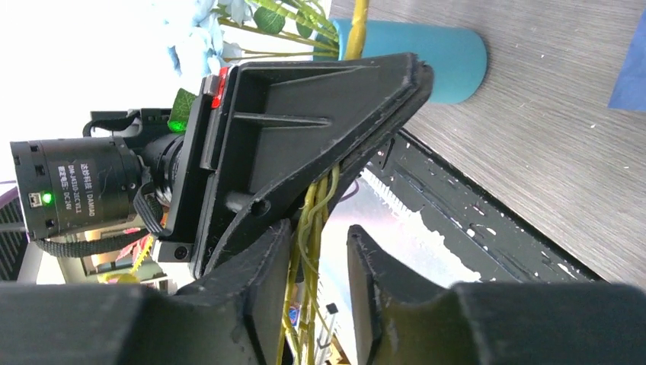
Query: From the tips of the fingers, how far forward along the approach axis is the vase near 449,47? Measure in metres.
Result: Roughly 0.292 metres
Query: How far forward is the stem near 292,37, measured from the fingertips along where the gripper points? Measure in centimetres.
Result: Roughly 25.7 centimetres
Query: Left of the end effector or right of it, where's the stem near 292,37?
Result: Left
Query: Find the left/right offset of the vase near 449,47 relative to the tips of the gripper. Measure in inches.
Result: Right: 5.9 inches
